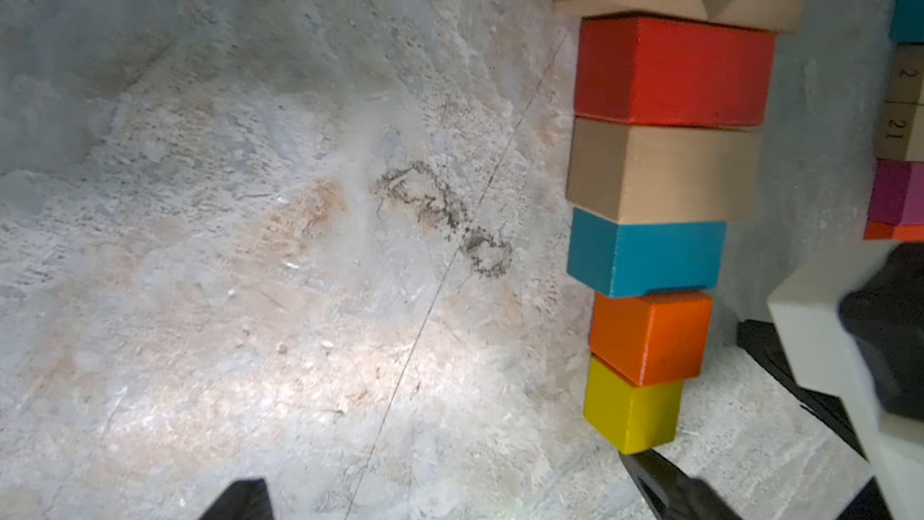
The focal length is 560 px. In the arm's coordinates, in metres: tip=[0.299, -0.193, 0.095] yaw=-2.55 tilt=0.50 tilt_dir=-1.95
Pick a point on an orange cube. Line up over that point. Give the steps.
Orange cube: at (647, 333)
Where the gripper would land: (349, 311)
Error right in the picture ≈ 0.096 m
Error up in the picture ≈ -0.014 m
Picture right, in the arm's axes = (cos(yaw), sin(yaw)) = (cos(-2.55), sin(-2.55)) = (-0.830, -0.558)
Picture up, in the arm's axes = (-sin(yaw), cos(yaw)) = (0.558, -0.830)
Move = error right · picture right + error up · picture up = 0.096 · (-0.830, -0.558) + (-0.014) · (0.558, -0.830) = (-0.087, -0.042) m
Target = tip + move = (0.299, -0.193) + (-0.087, -0.042) = (0.212, -0.235) m
Distance to move = √((-0.087)² + (-0.042)²) = 0.097 m
Lined up to begin with (within 0.02 m)? 0.097 ≥ 0.02, so no
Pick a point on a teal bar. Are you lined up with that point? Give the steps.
Teal bar: at (631, 260)
Where the gripper would land: (349, 311)
Error right in the picture ≈ 0.089 m
Error up in the picture ≈ 0.010 m
Picture right, in the arm's axes = (cos(yaw), sin(yaw)) = (cos(-2.55), sin(-2.55)) = (-0.830, -0.558)
Picture up, in the arm's axes = (-sin(yaw), cos(yaw)) = (0.558, -0.830)
Move = error right · picture right + error up · picture up = 0.089 · (-0.830, -0.558) + 0.010 · (0.558, -0.830) = (-0.068, -0.058) m
Target = tip + move = (0.299, -0.193) + (-0.068, -0.058) = (0.231, -0.251) m
Distance to move = √((-0.068)² + (-0.058)²) = 0.089 m
Lined up (within 0.02 m)? 0.089 ≥ 0.02, so no
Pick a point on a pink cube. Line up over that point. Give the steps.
Pink cube: at (922, 192)
Where the gripper would land: (349, 311)
Error right in the picture ≈ 0.272 m
Error up in the picture ≈ 0.015 m
Picture right, in the arm's axes = (cos(yaw), sin(yaw)) = (cos(-2.55), sin(-2.55)) = (-0.830, -0.558)
Picture up, in the arm's axes = (-sin(yaw), cos(yaw)) = (0.558, -0.830)
Move = error right · picture right + error up · picture up = 0.272 · (-0.830, -0.558) + 0.015 · (0.558, -0.830) = (-0.217, -0.164) m
Target = tip + move = (0.299, -0.193) + (-0.217, -0.164) = (0.082, -0.357) m
Distance to move = √((-0.217)² + (-0.164)²) = 0.272 m
Lined up to begin with (within 0.02 m)? 0.272 ≥ 0.02, so no
